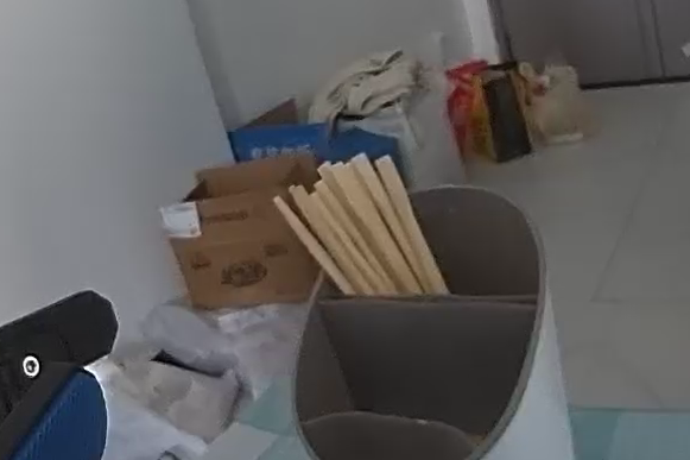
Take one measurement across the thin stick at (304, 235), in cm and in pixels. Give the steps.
True size ≈ 5.6 cm
Opposite edges: (275, 197), (351, 295)
Size in pixels = √((351 - 275)² + (295 - 197)²) = 124 px
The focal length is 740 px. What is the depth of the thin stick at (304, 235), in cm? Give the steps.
Depth = focal length × true size / size in pixels = 740 × 5.6 / 124 = 33.4 cm
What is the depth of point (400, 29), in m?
2.288
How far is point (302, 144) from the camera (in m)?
1.470
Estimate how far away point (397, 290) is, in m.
0.329
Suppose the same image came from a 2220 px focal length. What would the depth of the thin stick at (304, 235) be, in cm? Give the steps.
Depth = focal length × true size / size in pixels = 2220 × 5.6 / 124 = 100.3 cm
